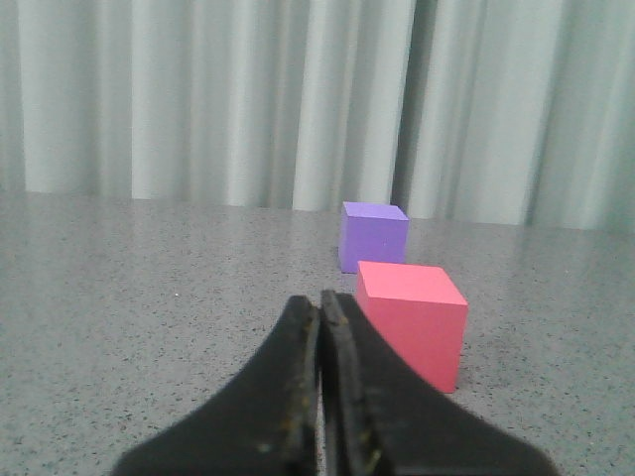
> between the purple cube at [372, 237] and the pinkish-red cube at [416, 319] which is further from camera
purple cube
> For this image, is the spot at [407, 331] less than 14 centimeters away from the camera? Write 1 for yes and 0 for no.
0
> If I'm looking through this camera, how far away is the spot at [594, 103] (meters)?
0.728
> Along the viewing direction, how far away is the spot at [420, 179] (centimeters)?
73.2
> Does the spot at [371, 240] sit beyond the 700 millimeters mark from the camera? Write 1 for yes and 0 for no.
0
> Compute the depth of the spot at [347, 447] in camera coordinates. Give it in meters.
0.078
